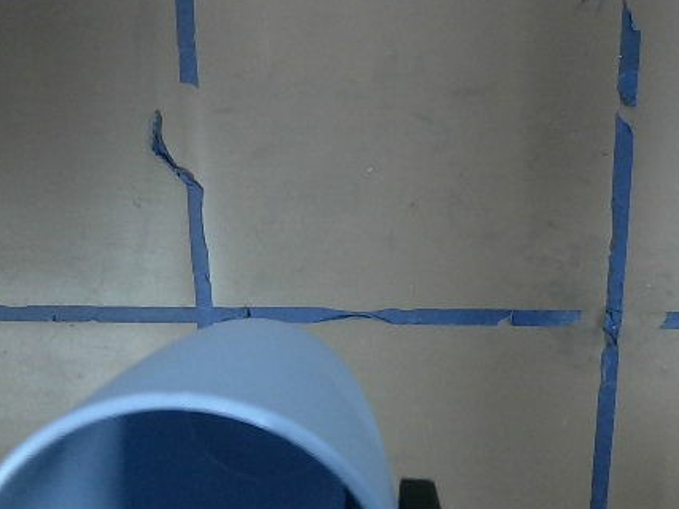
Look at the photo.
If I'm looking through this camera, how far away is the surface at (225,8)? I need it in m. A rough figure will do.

~0.40 m

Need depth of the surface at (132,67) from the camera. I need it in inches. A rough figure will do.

~16 in

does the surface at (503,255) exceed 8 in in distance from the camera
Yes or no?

Yes

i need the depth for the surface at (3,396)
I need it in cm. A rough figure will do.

~46 cm

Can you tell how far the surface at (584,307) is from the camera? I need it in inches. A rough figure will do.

~16 in

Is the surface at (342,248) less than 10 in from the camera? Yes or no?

No

